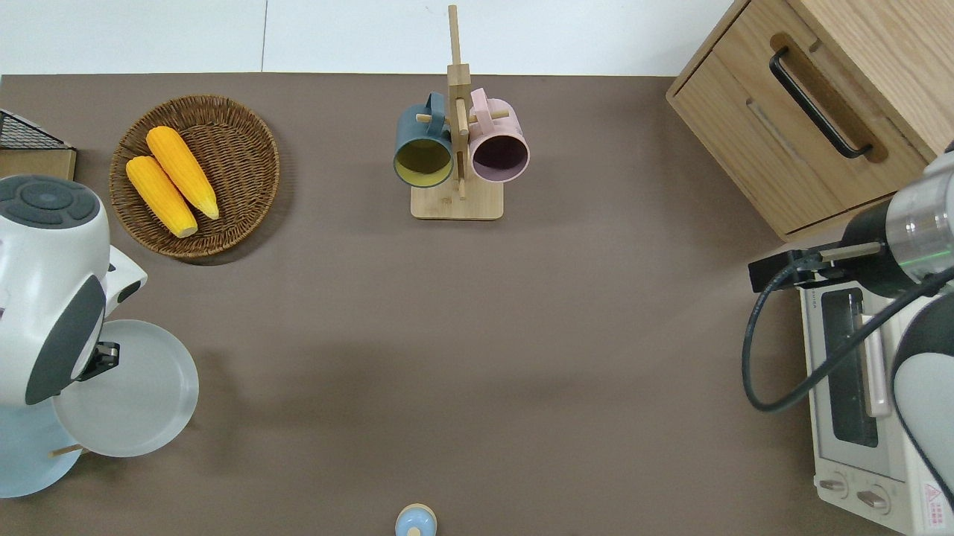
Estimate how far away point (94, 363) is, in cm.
60.9
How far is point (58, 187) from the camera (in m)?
0.416
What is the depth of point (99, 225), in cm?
42.9
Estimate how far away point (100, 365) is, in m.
0.604
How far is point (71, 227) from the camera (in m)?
0.401
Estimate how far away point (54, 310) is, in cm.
39.1
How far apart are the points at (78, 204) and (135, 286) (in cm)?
16.9
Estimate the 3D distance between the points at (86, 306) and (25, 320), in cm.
4.3
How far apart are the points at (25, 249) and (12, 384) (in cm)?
9.9
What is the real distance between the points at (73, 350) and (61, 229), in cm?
9.3
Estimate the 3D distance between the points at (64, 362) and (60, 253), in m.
0.084
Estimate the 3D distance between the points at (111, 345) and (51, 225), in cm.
27.8
